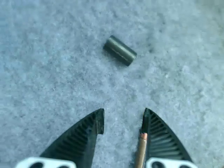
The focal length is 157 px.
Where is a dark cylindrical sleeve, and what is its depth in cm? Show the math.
Position in the image: (119, 51)
Edges: (107, 40), (133, 60)
Size in pixels = √((133 - 107)² + (60 - 40)²) = 33 px
Real size ≈ 3.5 cm
Depth = focal length × real size / size in pixels = 157 × 3.5 / 33 = 16.7 cm
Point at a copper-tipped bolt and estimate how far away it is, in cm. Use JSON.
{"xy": [141, 150], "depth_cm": 17.5}
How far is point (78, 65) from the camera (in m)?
0.174
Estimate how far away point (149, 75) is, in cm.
18.4
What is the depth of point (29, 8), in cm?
16.9
